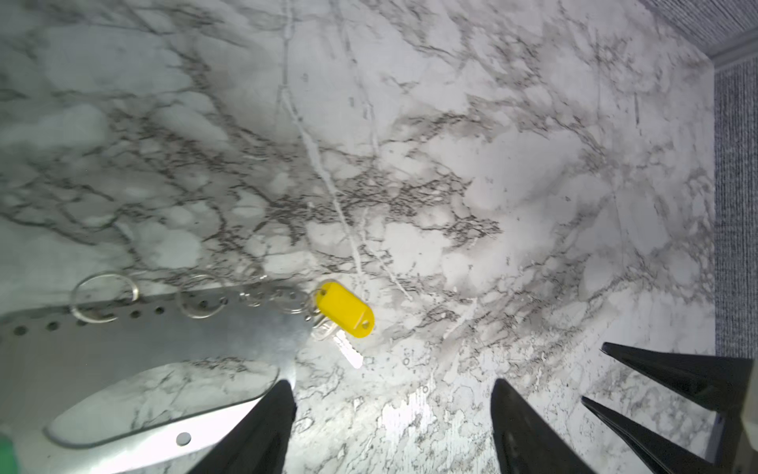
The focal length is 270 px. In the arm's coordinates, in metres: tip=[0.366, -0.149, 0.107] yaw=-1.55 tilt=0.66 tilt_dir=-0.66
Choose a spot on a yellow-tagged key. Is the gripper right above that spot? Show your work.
Yellow-tagged key: pixel (338, 303)
Spot straight below the gripper: (323, 326)
Offset right in the picture ≈ 0.009 m
Offset up in the picture ≈ 0.014 m
Picture right, in the arm's axes = (cos(yaw), sin(yaw)) = (cos(-1.55), sin(-1.55)) = (0.021, -1.000)
Picture up, in the arm's axes = (-sin(yaw), cos(yaw)) = (1.000, 0.021)
Move = offset right × picture right + offset up × picture up = 0.009 × (0.021, -1.000) + 0.014 × (1.000, 0.021) = (0.014, -0.009) m
New position = tip + move = (0.366, -0.149) + (0.014, -0.009) = (0.380, -0.158) m
Distance to move = √(0.014² + (-0.009)²) = 0.017 m
Lined up (within 0.02 m)? 0.017 < 0.02, so yes
